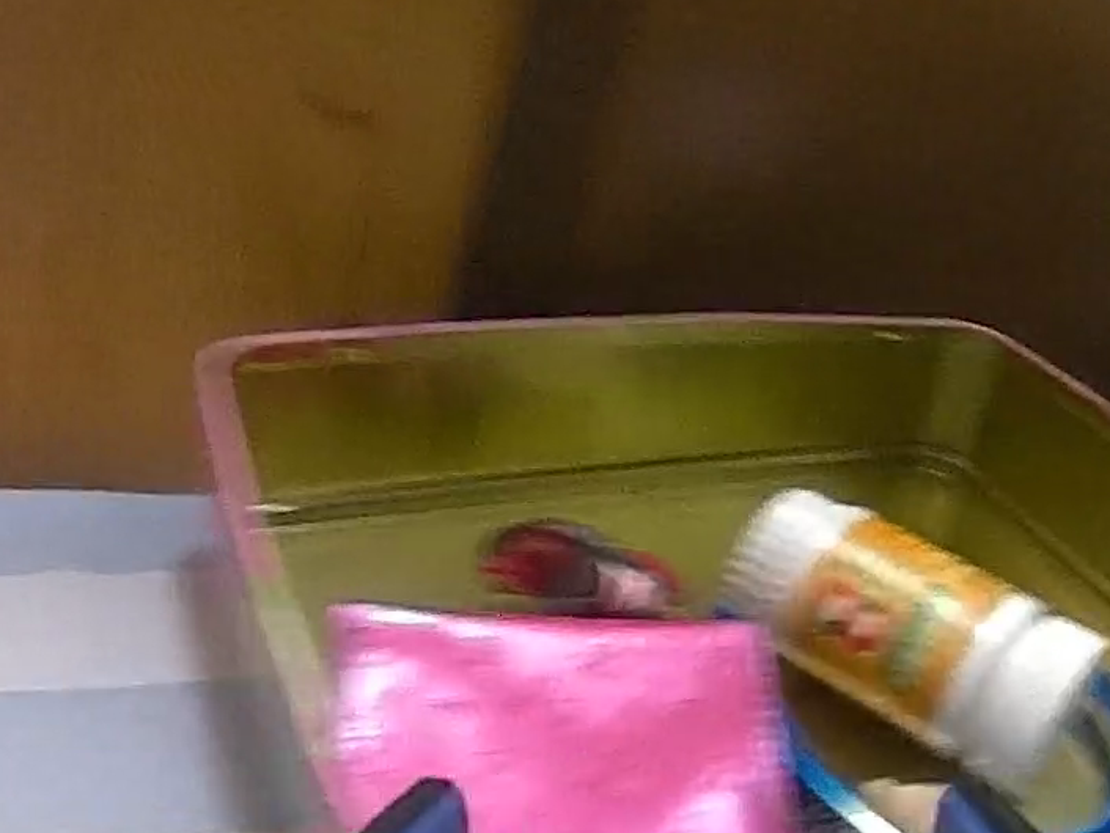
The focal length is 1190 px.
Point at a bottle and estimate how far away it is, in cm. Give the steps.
Position in the image: (867, 605)
Edges: (739, 537), (1067, 720)
Apparent span = √((1067 − 739)² + (720 − 537)²) = 376 px
Actual span ≈ 10.5 cm
Distance = focal length × actual span / apparent span = 1190 × 10.5 / 376 = 33.2 cm
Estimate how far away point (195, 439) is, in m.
0.407
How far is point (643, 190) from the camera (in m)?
0.417
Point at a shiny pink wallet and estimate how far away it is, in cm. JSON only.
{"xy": [613, 755], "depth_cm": 24.5}
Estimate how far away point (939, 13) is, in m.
0.426
